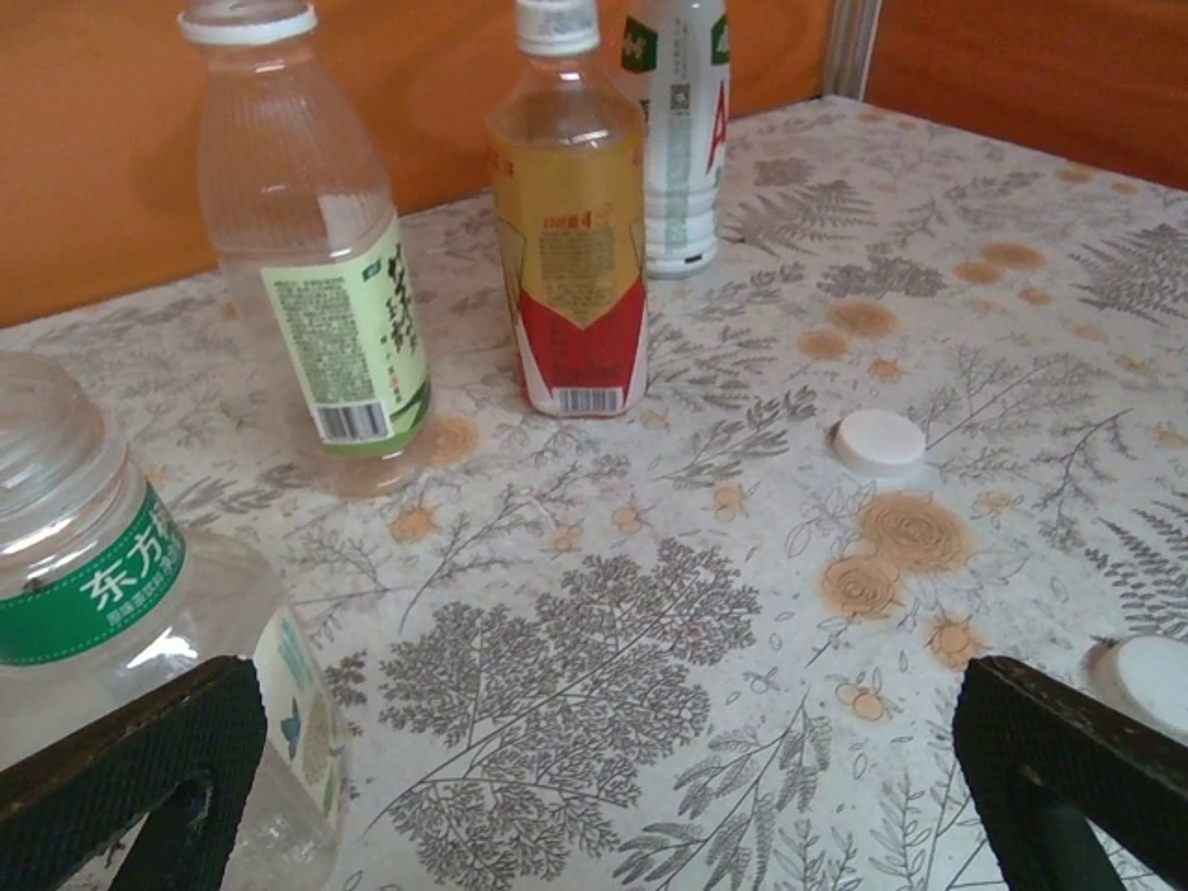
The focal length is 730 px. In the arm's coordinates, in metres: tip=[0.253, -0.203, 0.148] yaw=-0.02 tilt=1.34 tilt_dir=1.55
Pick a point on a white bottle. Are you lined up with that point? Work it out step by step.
White bottle: at (678, 112)
Where the gripper would land if lowered vertically: below the picture
Gap right in the picture: about 0.040 m
Gap up in the picture: about 0.378 m
Picture right, in the arm's axes = (cos(yaw), sin(yaw)) = (cos(-0.02), sin(-0.02)) = (1.000, -0.020)
Picture up, in the arm's axes = (-sin(yaw), cos(yaw)) = (0.020, 1.000)
Move = gap right * picture right + gap up * picture up = 0.040 * (1.000, -0.020) + 0.378 * (0.020, 1.000) = (0.048, 0.377) m
Target = tip + move = (0.253, -0.203) + (0.048, 0.377) = (0.301, 0.174) m
Length of the move = sqrt(0.048^2 + 0.377^2) = 0.380 m
Lined up (within 0.02 m)? 0.380 >= 0.02, so no
